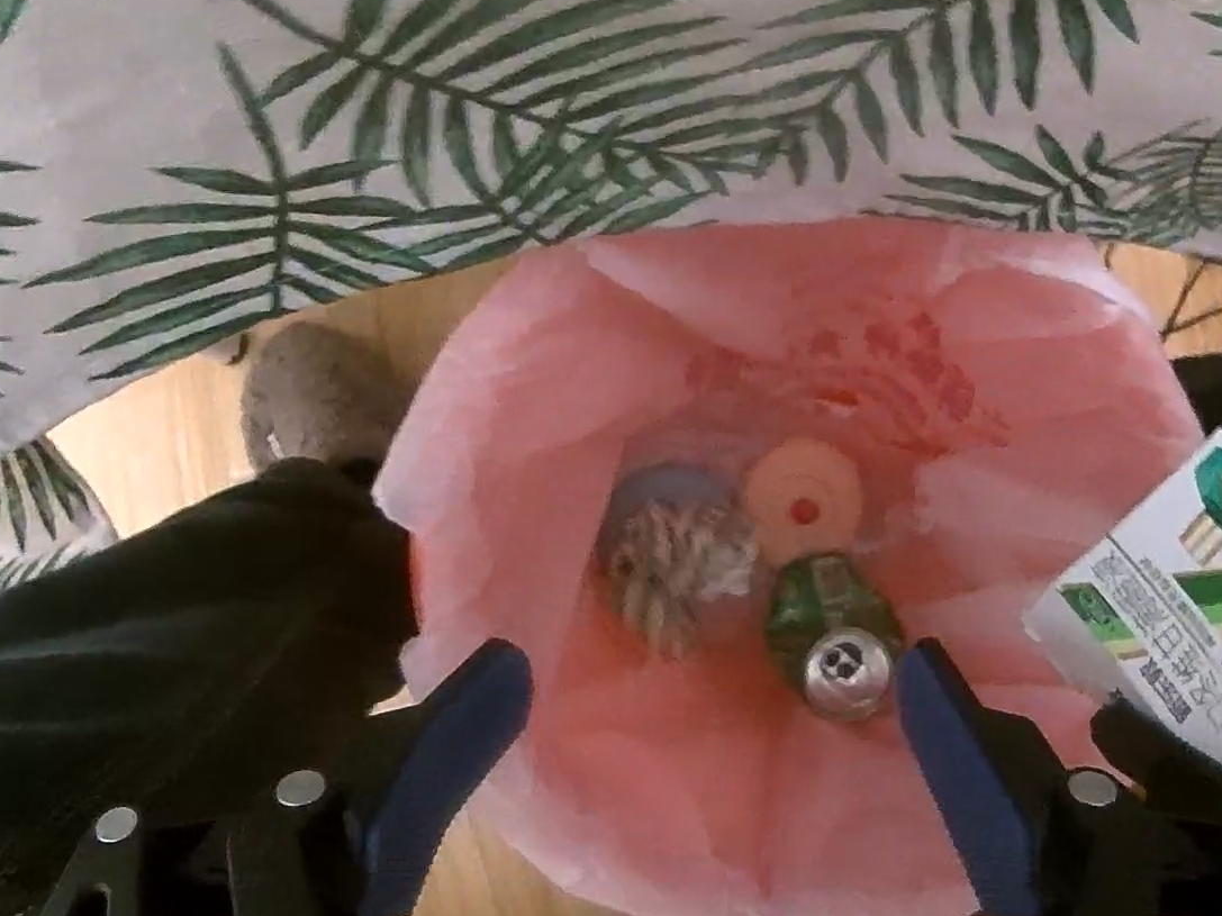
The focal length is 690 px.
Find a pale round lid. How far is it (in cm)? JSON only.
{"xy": [802, 486], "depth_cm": 44.0}
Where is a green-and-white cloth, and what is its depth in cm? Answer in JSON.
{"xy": [673, 570], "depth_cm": 43.5}
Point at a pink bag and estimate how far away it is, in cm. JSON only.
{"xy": [522, 559], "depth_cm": 24.5}
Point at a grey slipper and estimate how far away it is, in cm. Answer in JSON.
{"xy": [308, 401], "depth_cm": 41.9}
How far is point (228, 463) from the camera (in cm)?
45.4
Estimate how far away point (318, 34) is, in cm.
7.0
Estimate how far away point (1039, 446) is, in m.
0.317
